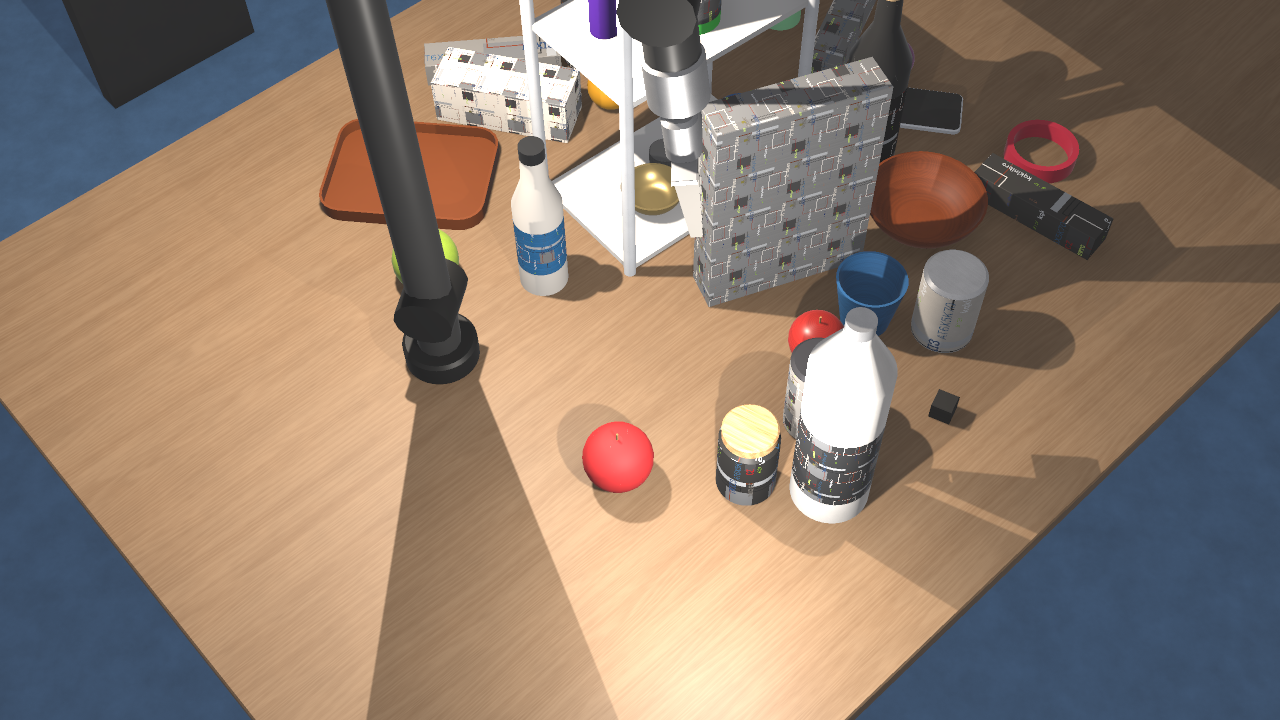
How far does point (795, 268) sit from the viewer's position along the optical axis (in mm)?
1732

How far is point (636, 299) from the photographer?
5.702 feet

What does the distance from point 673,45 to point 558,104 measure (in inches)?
25.26

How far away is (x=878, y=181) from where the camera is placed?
5.927ft

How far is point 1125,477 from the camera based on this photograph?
237.5 cm

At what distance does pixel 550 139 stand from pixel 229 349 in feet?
1.660

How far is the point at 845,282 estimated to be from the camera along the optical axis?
169.3 centimetres

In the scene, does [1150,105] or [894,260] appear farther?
[1150,105]

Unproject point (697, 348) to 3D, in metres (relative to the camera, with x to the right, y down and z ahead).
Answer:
(0.069, -0.014, 1.694)

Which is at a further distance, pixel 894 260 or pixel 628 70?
pixel 894 260

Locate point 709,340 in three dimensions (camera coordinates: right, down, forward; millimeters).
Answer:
(83, -23, 1701)

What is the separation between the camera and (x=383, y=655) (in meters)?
1.469

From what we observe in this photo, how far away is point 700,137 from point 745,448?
1.150 feet

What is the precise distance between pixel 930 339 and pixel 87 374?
99.7 cm

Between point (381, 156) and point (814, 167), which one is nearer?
point (381, 156)

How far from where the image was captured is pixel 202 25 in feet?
9.592

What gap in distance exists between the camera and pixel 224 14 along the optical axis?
294.6 cm

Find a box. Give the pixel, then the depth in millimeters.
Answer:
[1043, 207], 1765 millimeters
